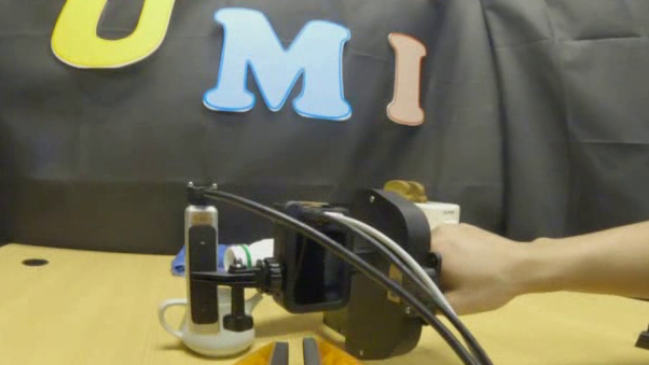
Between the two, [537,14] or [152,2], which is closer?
[152,2]

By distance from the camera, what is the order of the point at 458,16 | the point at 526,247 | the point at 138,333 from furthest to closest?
the point at 458,16 → the point at 138,333 → the point at 526,247

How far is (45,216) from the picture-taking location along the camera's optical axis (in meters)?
0.637

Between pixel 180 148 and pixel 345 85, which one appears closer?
pixel 180 148

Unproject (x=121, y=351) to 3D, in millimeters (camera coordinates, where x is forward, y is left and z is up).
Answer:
(298, 228, -221)

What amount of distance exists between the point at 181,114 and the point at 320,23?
0.492m

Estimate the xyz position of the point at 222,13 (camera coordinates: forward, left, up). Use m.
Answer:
(0.784, 0.257, 0.516)

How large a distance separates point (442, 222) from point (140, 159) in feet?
2.303

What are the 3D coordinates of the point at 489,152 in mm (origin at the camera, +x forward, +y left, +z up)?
(1064, -561, 118)

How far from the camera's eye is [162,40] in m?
0.728

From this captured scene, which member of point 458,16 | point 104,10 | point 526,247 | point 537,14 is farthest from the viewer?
point 458,16

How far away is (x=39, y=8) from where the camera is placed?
1.888 ft

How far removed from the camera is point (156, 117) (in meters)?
0.729

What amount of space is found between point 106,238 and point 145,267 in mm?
171

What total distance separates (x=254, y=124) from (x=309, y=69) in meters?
0.231

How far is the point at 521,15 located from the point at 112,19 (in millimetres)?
1283

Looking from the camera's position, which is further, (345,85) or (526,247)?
(345,85)

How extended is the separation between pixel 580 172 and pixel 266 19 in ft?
3.306

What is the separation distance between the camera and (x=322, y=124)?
2.903ft

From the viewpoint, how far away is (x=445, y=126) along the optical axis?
3.465 ft

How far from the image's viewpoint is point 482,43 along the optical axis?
107.2 centimetres

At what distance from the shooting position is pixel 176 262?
2.119 feet

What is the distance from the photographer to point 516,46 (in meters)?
0.965
